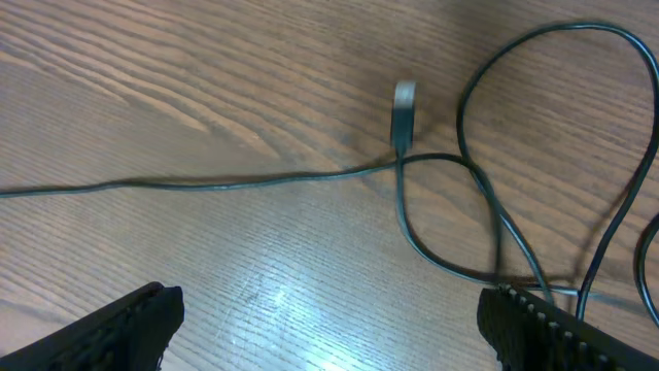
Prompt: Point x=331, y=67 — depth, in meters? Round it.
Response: 0.25 meters

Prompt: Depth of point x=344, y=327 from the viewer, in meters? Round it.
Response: 0.25 meters

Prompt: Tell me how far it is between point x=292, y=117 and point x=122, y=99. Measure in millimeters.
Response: 143 millimeters

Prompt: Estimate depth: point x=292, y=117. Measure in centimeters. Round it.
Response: 26 centimeters

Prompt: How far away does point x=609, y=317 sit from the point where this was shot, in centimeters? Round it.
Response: 23 centimeters

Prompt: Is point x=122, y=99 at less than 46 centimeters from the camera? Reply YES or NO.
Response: YES

